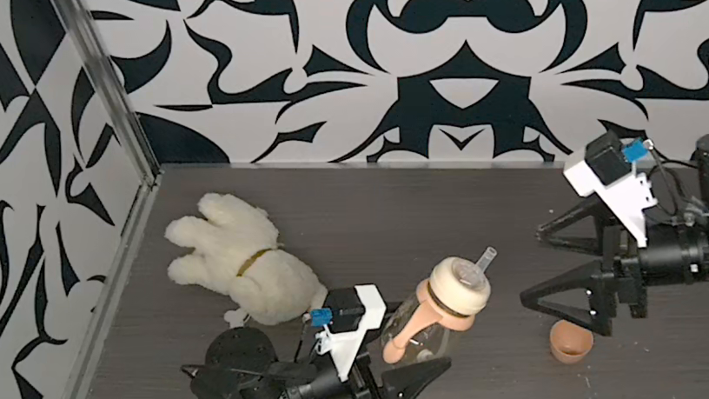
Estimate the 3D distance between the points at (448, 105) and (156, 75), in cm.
50.1
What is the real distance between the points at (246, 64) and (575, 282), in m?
0.784
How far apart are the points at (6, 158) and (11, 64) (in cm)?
13.0
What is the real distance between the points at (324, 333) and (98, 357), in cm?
61.5
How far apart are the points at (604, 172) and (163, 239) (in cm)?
71.6
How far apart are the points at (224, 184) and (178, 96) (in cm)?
18.6
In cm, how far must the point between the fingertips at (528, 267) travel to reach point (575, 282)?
8.1
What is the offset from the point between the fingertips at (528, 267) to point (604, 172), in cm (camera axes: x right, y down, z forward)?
4.9, -8.0, -7.9
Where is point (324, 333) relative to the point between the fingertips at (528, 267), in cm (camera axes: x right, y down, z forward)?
-18.4, 5.8, -2.1
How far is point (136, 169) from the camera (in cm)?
124.2
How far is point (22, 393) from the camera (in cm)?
90.8
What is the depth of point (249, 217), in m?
1.052
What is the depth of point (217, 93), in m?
1.142
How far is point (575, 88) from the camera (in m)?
1.160
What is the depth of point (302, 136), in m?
1.219
